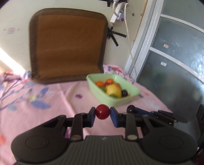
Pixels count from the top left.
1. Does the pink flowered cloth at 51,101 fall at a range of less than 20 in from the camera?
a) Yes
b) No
a)
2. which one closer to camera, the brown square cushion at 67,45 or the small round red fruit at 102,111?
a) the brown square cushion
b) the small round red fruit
b)
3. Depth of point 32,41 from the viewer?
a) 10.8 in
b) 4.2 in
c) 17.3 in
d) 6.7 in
a)
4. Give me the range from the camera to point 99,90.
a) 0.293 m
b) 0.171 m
a)
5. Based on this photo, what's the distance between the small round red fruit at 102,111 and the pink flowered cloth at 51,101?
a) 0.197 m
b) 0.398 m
a)
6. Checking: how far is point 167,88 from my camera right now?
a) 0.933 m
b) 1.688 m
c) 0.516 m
c)
